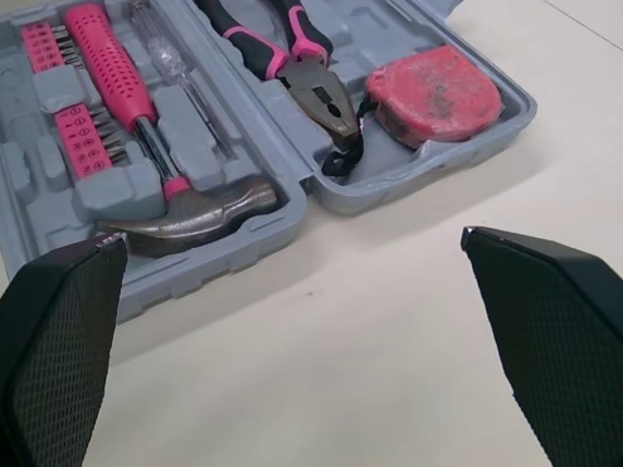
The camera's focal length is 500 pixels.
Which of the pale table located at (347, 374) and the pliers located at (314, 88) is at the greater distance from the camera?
pliers
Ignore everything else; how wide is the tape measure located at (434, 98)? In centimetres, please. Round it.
6
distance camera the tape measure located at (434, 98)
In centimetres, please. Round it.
24
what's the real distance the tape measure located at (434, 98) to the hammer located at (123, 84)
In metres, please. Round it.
0.15
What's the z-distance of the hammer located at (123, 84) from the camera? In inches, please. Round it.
10
